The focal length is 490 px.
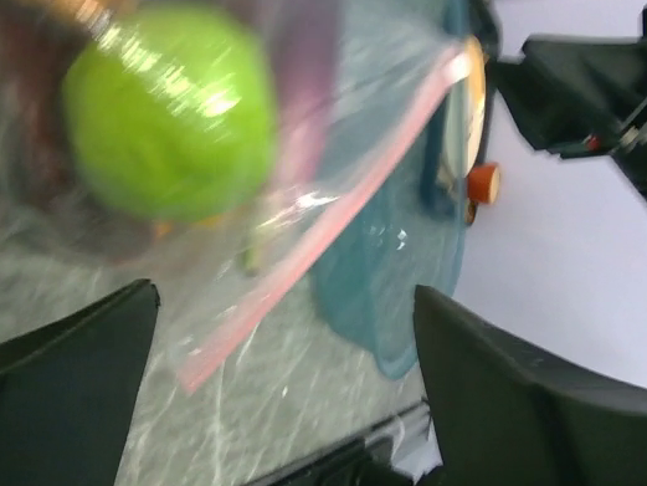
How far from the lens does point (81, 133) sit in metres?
0.16

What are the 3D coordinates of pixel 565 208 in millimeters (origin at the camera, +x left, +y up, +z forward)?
(-385, 56, 784)

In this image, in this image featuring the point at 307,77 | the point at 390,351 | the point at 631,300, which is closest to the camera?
the point at 307,77

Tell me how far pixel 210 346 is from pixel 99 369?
11.2 cm

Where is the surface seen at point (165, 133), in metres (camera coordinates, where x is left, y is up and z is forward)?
(0.051, 0.036, 0.156)

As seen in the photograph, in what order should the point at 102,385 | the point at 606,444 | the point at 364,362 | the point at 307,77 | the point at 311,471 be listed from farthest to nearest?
the point at 364,362
the point at 311,471
the point at 307,77
the point at 102,385
the point at 606,444

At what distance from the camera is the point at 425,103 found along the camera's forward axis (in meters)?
0.30

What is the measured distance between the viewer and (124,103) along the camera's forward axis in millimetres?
152

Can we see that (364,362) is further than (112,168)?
Yes

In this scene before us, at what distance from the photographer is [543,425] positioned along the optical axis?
0.234 feet

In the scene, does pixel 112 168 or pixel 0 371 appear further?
pixel 112 168

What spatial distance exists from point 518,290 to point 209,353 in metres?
0.70

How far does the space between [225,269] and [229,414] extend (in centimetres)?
19.5

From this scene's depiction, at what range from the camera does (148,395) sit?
0.30 m

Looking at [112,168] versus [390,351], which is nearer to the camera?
[112,168]

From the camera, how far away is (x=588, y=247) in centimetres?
76.3

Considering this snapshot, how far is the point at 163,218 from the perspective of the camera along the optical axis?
0.18m

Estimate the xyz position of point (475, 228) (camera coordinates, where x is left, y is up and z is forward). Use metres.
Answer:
(-0.261, 0.026, 0.849)

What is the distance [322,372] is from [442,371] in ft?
1.27

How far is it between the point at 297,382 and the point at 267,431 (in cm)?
5.3

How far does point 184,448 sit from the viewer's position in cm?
33.8

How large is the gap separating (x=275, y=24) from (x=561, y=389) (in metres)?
0.20

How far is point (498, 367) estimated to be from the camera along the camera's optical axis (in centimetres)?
8.8
